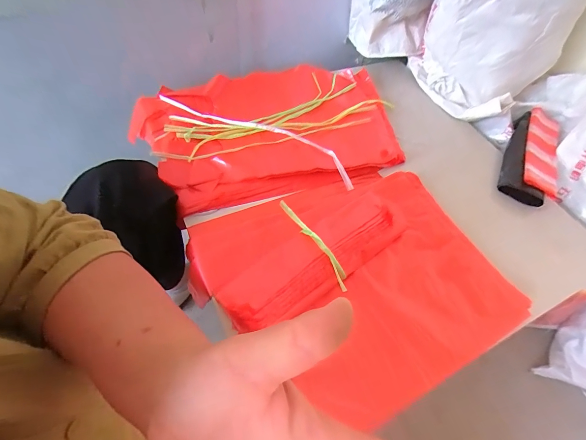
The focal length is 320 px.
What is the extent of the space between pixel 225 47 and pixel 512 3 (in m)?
0.634

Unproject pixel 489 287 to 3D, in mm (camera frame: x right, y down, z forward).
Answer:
(352, 121, 570)

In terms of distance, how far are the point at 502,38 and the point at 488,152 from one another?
0.257 m

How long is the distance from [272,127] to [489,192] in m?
0.520

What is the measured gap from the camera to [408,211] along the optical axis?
2.078 feet

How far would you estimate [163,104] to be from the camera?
2.479 feet

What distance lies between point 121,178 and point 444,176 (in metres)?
0.678

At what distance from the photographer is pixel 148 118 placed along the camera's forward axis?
710 mm

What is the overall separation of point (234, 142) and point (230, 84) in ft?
0.574

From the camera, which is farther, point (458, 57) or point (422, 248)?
point (458, 57)

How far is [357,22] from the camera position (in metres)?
0.841

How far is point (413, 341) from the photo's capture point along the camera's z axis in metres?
0.533

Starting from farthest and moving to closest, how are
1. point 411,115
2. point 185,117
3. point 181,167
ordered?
point 411,115 > point 185,117 > point 181,167

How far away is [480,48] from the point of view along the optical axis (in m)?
0.747

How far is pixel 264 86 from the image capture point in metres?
0.797

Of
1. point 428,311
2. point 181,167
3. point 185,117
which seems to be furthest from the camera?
point 185,117

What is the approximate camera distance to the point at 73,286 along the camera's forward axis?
0.772 ft

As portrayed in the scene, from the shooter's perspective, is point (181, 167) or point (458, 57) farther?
point (458, 57)

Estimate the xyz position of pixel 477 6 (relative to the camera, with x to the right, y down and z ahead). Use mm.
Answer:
(395, -456, 681)

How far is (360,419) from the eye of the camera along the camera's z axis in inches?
18.19

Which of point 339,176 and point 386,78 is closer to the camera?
point 339,176

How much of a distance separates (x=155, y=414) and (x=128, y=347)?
47mm

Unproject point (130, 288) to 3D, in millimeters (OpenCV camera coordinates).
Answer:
(-127, 53, 248)
